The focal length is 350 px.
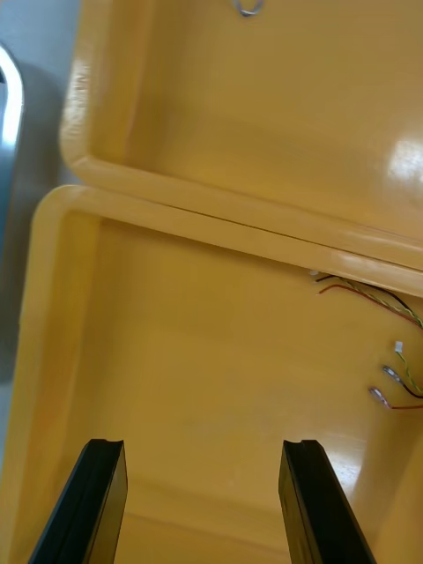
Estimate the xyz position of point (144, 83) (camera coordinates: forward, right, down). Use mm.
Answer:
(244, -42, -140)

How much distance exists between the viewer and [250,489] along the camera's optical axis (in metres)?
0.31

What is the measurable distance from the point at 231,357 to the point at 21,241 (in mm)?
192

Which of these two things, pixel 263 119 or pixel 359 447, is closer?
pixel 263 119

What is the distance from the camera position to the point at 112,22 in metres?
0.18

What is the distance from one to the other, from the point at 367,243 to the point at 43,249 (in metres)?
0.19

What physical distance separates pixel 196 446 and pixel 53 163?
0.26 m

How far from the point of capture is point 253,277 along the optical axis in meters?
0.27

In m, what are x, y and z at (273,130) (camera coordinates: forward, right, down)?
(0.248, 0.050, -0.108)

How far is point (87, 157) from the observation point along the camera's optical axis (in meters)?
0.20

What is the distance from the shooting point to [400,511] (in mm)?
307

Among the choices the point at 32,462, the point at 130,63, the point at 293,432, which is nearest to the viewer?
the point at 130,63

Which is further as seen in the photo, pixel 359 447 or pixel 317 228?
pixel 359 447

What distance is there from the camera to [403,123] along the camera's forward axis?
244 mm

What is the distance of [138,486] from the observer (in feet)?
1.03

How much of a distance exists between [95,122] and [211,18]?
0.12 metres

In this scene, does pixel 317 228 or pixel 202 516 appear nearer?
pixel 317 228

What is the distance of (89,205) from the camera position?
20.1 cm

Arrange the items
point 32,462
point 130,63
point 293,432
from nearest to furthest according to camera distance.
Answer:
point 130,63 < point 32,462 < point 293,432

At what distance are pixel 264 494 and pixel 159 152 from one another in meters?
0.31

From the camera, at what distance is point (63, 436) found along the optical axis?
301mm

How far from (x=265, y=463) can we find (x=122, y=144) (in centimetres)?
28.8

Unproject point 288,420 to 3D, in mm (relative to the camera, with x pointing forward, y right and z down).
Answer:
(297, 72, 119)
